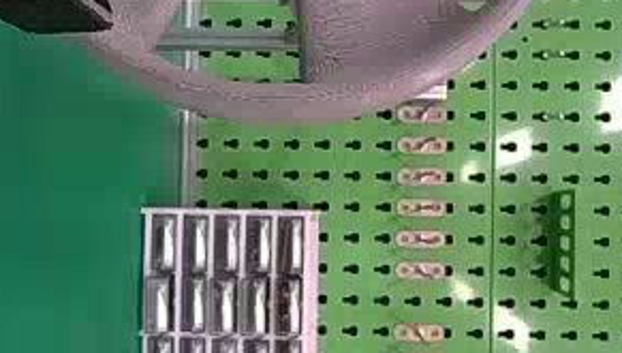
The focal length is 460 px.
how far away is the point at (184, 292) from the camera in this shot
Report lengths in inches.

23.7in

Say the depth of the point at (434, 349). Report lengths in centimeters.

70.6cm

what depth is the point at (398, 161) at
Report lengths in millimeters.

742mm

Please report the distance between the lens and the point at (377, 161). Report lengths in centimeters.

74.5cm

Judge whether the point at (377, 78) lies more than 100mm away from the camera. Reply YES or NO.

YES

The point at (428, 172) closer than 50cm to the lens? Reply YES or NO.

NO

